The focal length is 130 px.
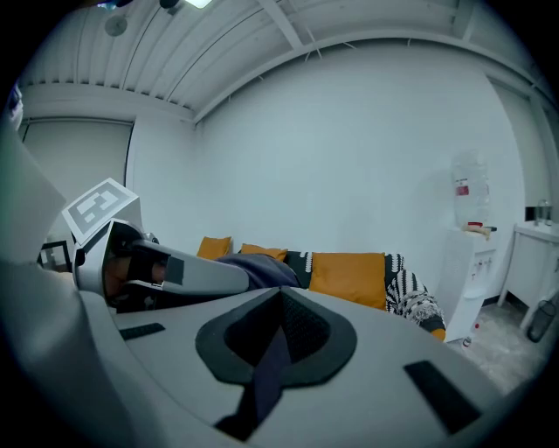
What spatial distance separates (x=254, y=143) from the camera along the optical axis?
4.394ft

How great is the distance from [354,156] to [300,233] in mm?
787

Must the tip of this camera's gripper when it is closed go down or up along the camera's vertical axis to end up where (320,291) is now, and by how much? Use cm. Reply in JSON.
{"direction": "down", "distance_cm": 42.1}

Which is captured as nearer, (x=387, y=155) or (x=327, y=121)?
(x=387, y=155)

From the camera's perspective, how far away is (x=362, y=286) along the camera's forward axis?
2.342ft

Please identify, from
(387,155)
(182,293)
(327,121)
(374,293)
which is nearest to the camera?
(182,293)

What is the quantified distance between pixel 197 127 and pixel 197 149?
1.497 feet

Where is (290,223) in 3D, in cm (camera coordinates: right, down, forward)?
(8.6, 1.1, 122.3)

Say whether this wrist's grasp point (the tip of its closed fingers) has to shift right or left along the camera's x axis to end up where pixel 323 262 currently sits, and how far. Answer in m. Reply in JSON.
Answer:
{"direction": "right", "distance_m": 0.322}

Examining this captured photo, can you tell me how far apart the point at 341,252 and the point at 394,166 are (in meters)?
0.794

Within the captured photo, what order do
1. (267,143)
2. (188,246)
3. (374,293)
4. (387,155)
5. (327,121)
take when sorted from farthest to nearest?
(188,246) > (267,143) > (327,121) > (387,155) > (374,293)

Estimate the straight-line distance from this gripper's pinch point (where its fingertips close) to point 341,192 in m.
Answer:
1.044

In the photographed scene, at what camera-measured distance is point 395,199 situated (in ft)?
2.591

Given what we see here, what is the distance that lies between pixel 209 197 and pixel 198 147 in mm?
948

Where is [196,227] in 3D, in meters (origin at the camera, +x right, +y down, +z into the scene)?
(-1.311, 0.086, 1.851)

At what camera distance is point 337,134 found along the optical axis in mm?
933

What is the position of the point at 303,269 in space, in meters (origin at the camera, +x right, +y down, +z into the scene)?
(0.195, 0.409, 1.112)

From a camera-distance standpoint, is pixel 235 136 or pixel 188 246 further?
pixel 188 246

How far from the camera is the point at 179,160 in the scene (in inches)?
63.99

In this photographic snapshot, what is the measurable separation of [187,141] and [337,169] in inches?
91.54

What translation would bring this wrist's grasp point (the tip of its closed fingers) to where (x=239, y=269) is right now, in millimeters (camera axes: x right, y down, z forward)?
(-33, -8, 13)

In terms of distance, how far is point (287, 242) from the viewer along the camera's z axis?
4.112 ft

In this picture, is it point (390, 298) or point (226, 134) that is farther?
point (226, 134)

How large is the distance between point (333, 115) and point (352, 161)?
0.458m

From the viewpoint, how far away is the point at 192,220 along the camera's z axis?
5.906 ft

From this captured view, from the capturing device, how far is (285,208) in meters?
1.233

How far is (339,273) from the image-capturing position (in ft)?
2.721
